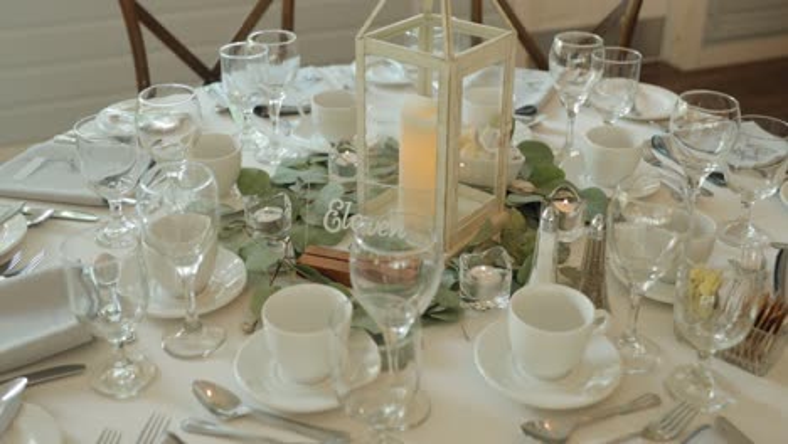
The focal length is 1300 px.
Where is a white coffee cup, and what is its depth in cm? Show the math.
Location: (303, 330)
Edge pixels: (297, 382), (308, 285)
Apparent span = √((308 − 297)² + (382 − 285)²) = 98 px
Actual span ≈ 9.4 cm
Depth = focal length × actual span / apparent span = 1300 × 9.4 / 98 = 124.7 cm
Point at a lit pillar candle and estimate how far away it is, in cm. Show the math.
Location: (418, 155)
Edge pixels: (416, 212), (420, 96)
Apparent span = √((420 − 416)² + (212 − 96)²) = 116 px
Actual span ≈ 12.5 cm
Depth = focal length × actual span / apparent span = 1300 × 12.5 / 116 = 140.1 cm
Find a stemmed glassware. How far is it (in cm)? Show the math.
Location: (396, 283)
Edge pixels: (391, 214), (409, 426)
Apparent span = √((409 − 391)² + (426 − 214)²) = 213 px
Actual span ≈ 19.8 cm
Depth = focal length × actual span / apparent span = 1300 × 19.8 / 213 = 120.8 cm
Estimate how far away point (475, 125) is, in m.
1.486
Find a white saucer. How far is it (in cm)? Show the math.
Location: (551, 391)
Edge pixels: (475, 360), (618, 382)
Apparent span = √((618 − 475)² + (382 − 360)²) = 145 px
Actual span ≈ 13.7 cm
Depth = focal length × actual span / apparent span = 1300 × 13.7 / 145 = 122.8 cm
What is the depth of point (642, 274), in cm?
127.3
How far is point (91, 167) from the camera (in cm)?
145.4
